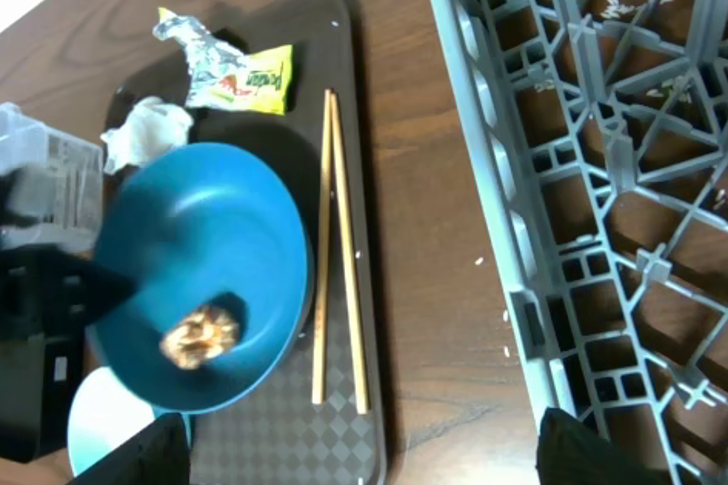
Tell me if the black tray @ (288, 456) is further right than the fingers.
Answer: no
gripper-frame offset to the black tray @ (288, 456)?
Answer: left by 6.2 cm, down by 21.5 cm and forward by 21.4 cm
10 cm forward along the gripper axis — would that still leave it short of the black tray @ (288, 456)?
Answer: yes
